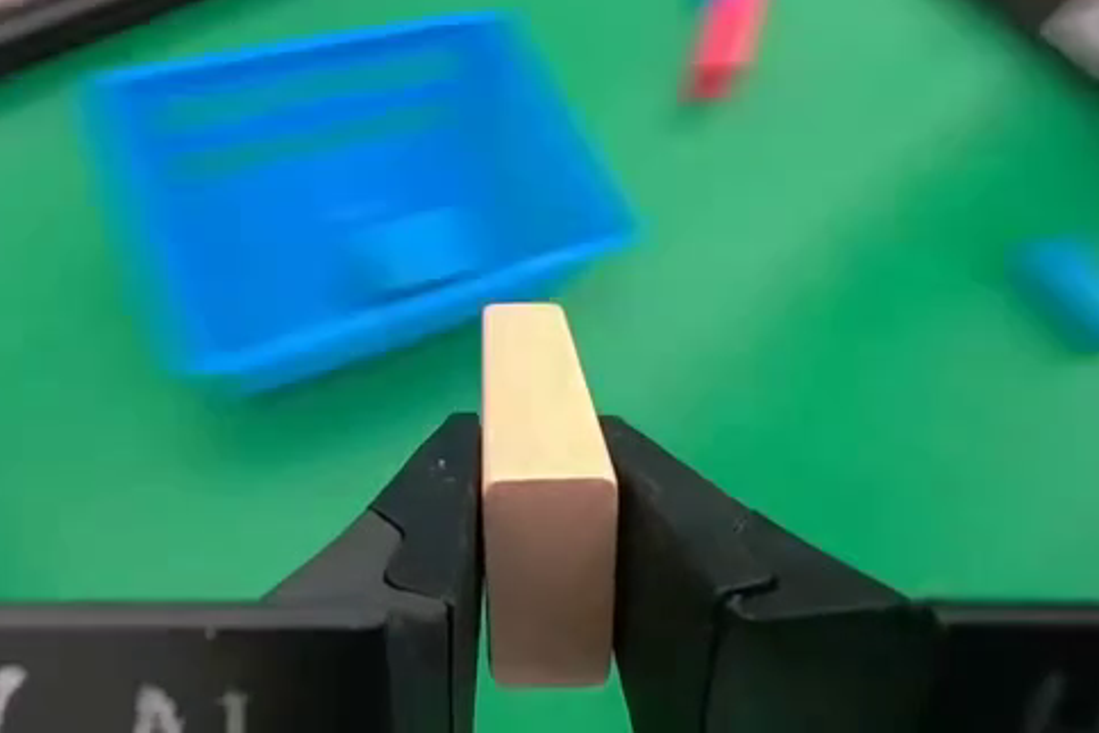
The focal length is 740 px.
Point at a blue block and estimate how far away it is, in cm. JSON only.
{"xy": [407, 257], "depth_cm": 28.0}
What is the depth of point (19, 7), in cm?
28.9
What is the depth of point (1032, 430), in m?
0.32
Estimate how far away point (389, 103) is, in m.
0.29
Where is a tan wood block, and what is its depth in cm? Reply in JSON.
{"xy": [543, 473], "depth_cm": 8.1}
